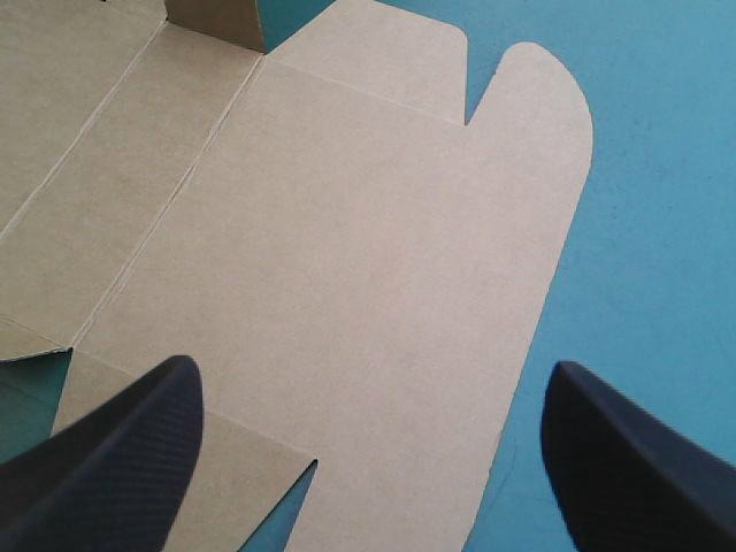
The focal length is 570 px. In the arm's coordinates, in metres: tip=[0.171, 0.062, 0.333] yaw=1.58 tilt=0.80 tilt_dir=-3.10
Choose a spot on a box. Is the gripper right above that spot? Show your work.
Box: pixel (335, 254)
Spot straight below the gripper: (375, 474)
Error right in the image: about -0.031 m
Error up in the image: about 0.145 m
Image right, in the arm's axes = (cos(yaw), sin(yaw)) = (cos(1.58), sin(1.58)) = (-0.009, 1.000)
Image up, in the arm's axes = (-sin(yaw), cos(yaw)) = (-1.000, -0.009)
Move = error right * image right + error up * image up = -0.031 * (-0.009, 1.000) + 0.145 * (-1.000, -0.009) = (-0.145, -0.032) m
New position = tip + move = (0.171, 0.062) + (-0.145, -0.032) = (0.026, 0.030) m
Distance to move = sqrt((-0.145)^2 + (-0.032)^2) = 0.148 m
Lined up (within 0.02 m)? 0.148 >= 0.02, so no
